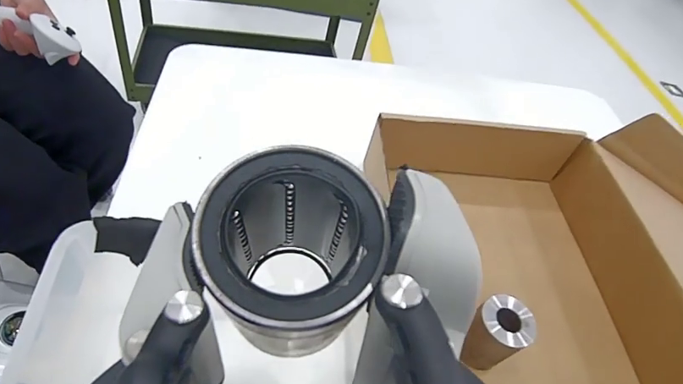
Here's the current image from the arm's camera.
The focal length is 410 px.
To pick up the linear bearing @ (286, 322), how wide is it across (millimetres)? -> Around 51 mm.
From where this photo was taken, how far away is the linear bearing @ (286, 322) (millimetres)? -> Around 97 mm.
